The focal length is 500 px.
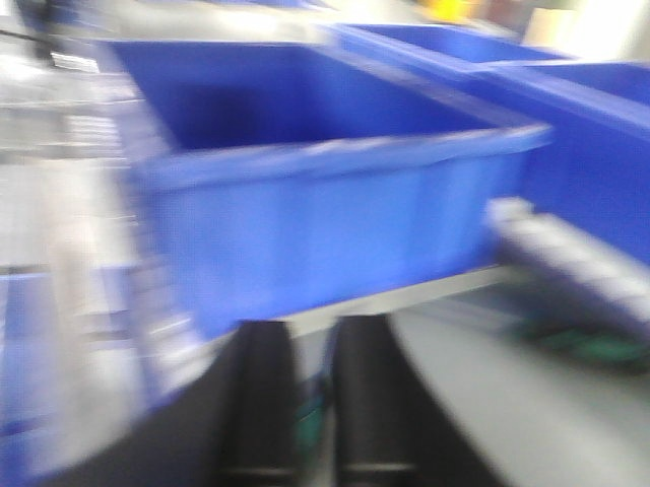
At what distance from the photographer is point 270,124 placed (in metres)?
0.861

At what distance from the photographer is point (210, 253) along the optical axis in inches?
14.57

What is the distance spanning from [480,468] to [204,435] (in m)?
0.040

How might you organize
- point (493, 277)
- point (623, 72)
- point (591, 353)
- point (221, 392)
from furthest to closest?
1. point (623, 72)
2. point (493, 277)
3. point (591, 353)
4. point (221, 392)

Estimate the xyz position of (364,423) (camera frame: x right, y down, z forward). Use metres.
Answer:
(0.008, 0.032, 0.079)

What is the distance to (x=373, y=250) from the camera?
0.451 metres

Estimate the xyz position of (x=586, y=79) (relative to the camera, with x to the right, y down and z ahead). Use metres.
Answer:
(0.446, -0.233, 0.826)

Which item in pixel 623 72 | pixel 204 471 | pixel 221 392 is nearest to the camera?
pixel 204 471

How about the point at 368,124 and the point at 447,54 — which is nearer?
the point at 368,124

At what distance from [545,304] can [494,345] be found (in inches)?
3.80

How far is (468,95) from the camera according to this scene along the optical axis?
736mm

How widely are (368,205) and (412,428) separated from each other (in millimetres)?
347

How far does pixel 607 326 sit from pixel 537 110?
0.308 m

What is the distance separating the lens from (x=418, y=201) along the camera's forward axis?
44.8cm

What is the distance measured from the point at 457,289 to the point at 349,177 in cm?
19.3

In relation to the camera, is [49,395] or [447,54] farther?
[447,54]

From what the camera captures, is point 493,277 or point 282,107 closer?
point 493,277

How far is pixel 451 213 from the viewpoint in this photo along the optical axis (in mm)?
479

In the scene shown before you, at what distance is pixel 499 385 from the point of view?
401 millimetres

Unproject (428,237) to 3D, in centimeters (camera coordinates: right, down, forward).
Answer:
(10.9, 1.5, 47.9)

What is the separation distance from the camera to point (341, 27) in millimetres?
994

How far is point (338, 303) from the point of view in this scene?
1.486ft

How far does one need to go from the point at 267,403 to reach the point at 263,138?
2.628ft
